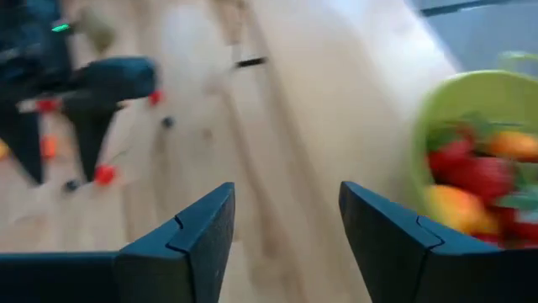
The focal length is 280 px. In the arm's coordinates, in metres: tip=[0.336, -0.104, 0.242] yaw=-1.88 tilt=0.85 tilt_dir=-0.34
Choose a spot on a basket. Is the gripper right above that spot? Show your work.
Basket: pixel (471, 109)
Going straight down, the gripper lands at: (270, 263)
Error right in the image ≈ 0.149 m
Error up in the image ≈ 0.092 m
Image right, in the arm's axes = (cos(yaw), sin(yaw)) = (cos(-1.88), sin(-1.88)) = (-0.304, -0.953)
Image up, in the arm's axes = (-sin(yaw), cos(yaw)) = (0.953, -0.304)
Move = error right × image right + error up × image up = 0.149 × (-0.304, -0.953) + 0.092 × (0.953, -0.304) = (0.042, -0.170) m
Target = tip + move = (0.336, -0.104) + (0.042, -0.170) = (0.378, -0.274) m
Distance to move = √(0.042² + (-0.170)²) = 0.175 m
Lined up (within 0.02 m)? 0.175 ≥ 0.02, so no
